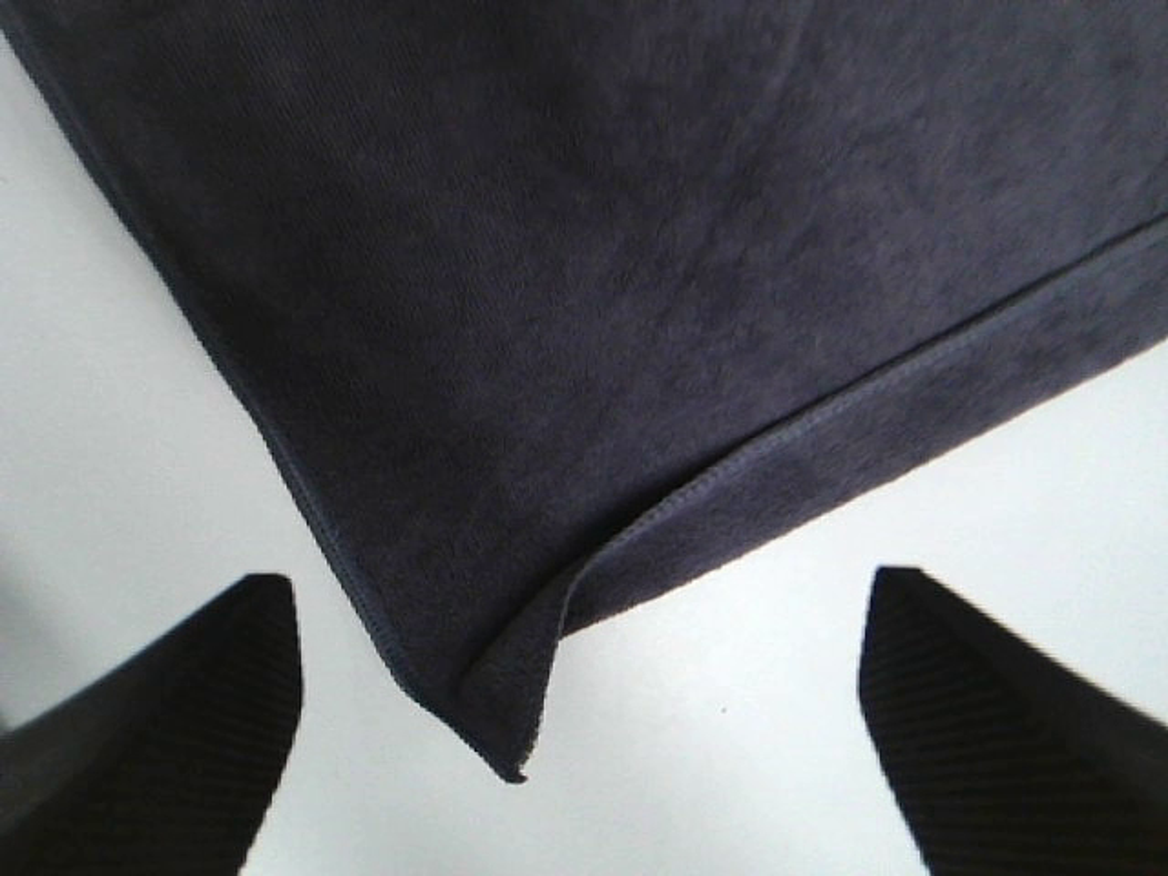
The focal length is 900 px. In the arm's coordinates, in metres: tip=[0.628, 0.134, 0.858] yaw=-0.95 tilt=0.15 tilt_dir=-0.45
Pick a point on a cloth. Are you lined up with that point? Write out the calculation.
Cloth: at (603, 329)
Where the gripper would land: (512, 385)
Offset right in the picture ≈ 0.024 m
Offset up in the picture ≈ 0.015 m
Picture right, in the arm's axes = (cos(yaw), sin(yaw)) = (cos(-0.95), sin(-0.95)) = (0.582, -0.813)
Picture up, in the arm's axes = (-sin(yaw), cos(yaw)) = (0.813, 0.582)
Move = offset right · picture right + offset up · picture up = 0.024 · (0.582, -0.813) + 0.015 · (0.813, 0.582) = (0.026, -0.011) m
Target = tip + move = (0.628, 0.134) + (0.026, -0.011) = (0.654, 0.123) m
Length of the move = √(0.026² + (-0.011)²) = 0.028 m
Lined up (within 0.02 m)? 0.028 ≥ 0.02, so no
